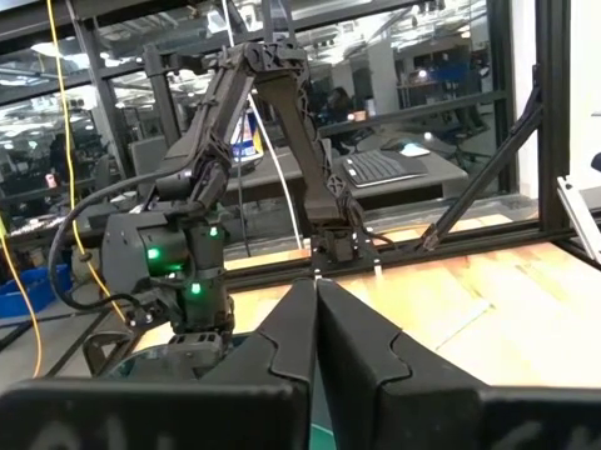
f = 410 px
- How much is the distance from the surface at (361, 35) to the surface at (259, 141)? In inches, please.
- I'd say 98.0 inches.
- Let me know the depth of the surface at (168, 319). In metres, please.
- Looks like 0.449 metres.
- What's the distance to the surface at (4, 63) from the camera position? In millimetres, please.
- Approximately 3288 millimetres.
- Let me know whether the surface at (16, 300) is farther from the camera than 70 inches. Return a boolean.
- true
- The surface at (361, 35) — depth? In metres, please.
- Depth: 3.499 metres.
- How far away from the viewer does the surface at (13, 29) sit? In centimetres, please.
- It's roughly 306.2 centimetres from the lens.
